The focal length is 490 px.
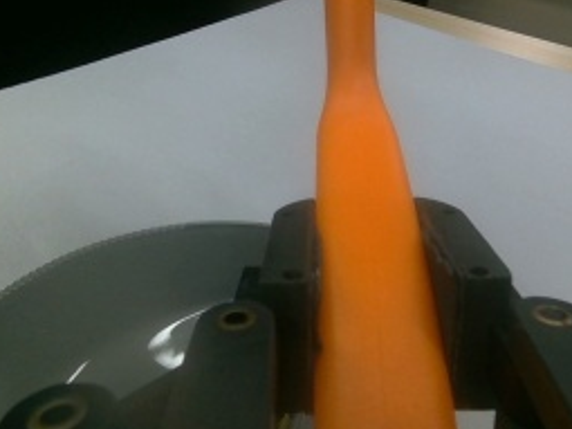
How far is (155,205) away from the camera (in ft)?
0.854

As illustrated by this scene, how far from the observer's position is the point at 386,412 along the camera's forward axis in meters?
0.071

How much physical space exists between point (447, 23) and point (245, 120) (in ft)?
0.921

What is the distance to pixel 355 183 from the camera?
11.8 centimetres

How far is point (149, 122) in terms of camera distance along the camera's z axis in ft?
1.080

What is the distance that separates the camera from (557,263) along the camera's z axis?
8.14 inches

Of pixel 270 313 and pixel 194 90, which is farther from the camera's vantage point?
pixel 194 90

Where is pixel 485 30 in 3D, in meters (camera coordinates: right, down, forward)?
(0.197, -0.181, 0.463)

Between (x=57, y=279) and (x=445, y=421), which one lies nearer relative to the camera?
(x=445, y=421)

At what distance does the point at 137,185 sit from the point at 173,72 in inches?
5.77

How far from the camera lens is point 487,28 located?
1.533 ft

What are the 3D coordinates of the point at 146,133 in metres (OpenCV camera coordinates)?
(-0.088, -0.052, 0.317)

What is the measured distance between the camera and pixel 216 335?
68mm

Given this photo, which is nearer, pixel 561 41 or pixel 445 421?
pixel 445 421

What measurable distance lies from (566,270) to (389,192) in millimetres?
136

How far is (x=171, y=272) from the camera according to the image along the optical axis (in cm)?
19.4

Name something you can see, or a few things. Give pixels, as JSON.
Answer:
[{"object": "spatula", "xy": [366, 167]}]

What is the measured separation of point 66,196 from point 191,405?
0.798 ft
